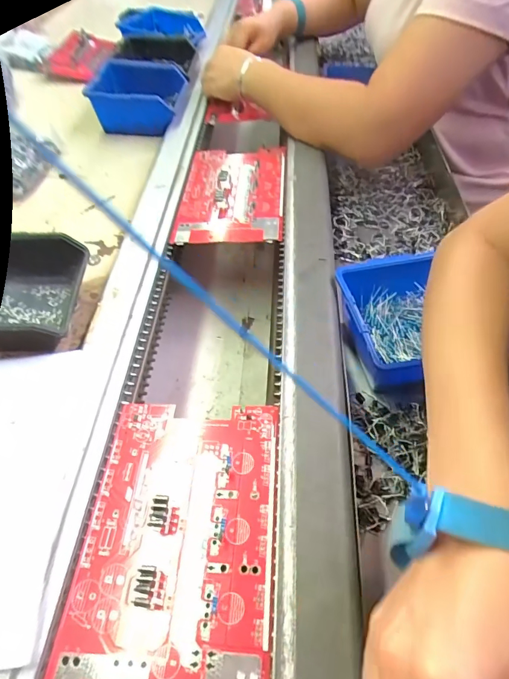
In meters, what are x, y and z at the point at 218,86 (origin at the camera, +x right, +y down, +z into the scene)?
(-0.056, -0.393, 0.641)

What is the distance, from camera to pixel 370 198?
569 millimetres

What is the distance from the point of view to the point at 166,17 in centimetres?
86.6

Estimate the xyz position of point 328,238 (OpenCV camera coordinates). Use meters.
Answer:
(0.081, -0.109, 0.446)

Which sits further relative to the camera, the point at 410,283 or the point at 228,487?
the point at 410,283

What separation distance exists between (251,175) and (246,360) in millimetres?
249

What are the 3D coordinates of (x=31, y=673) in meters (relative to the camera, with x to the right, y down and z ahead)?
(-0.126, 0.188, 0.232)

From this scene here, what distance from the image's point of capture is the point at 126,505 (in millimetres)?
293

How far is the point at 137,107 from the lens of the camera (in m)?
0.611

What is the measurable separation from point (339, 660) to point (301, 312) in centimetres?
25.3

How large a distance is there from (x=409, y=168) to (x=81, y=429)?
577mm

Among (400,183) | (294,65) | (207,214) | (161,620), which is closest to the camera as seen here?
(161,620)

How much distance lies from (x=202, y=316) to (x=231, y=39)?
1.860 feet

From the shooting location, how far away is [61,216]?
1.680ft

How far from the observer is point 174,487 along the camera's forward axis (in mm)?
297

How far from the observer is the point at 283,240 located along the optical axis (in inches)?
18.04

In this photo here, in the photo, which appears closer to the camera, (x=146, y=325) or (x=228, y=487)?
(x=228, y=487)

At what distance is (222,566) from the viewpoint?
0.265 m

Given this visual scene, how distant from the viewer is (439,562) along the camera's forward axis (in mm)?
186

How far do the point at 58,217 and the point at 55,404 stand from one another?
11.19 inches

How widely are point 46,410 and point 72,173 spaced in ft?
1.334

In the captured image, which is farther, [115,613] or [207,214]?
[207,214]

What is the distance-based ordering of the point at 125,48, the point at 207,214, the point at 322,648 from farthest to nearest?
the point at 125,48 → the point at 207,214 → the point at 322,648
